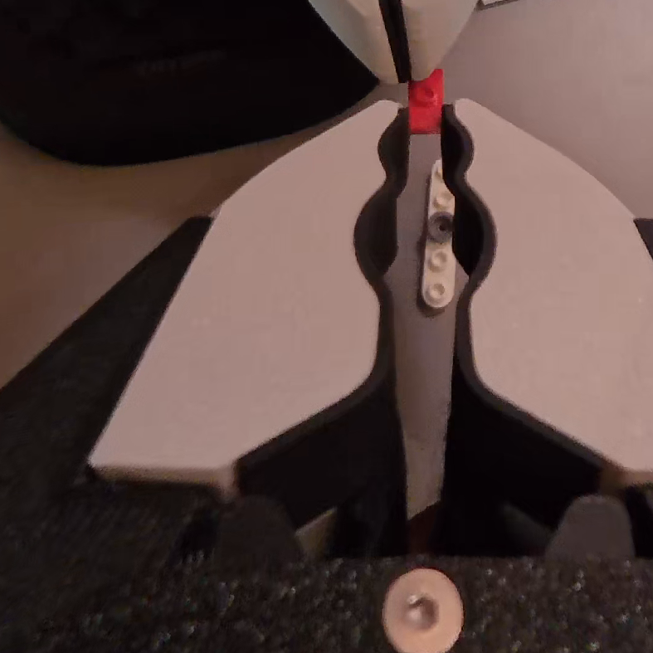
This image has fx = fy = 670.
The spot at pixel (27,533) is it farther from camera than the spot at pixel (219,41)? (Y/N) N.
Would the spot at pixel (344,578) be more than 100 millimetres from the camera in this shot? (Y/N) N.
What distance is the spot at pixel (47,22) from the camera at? The spot at pixel (47,22) is at a depth of 177 millimetres.
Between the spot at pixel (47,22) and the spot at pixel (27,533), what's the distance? A string stretched from the spot at pixel (47,22) to the spot at pixel (27,533) would measure 153 millimetres.
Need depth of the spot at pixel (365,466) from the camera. In this image, the depth of the spot at pixel (365,466) is roughly 83 millimetres.
